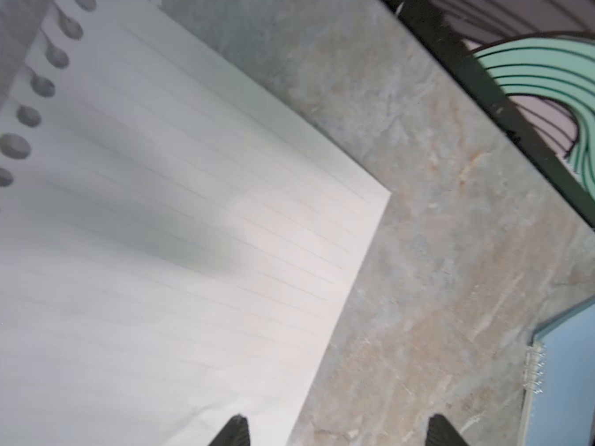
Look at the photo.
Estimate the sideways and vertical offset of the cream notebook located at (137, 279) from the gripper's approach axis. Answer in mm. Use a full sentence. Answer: To line the gripper up with the cream notebook located at (137, 279) in its own frame, it should move 81 mm to the left and 26 mm up.
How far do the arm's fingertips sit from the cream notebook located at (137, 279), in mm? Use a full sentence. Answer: The straight-line distance between the gripper tips and the cream notebook located at (137, 279) is 94 mm.
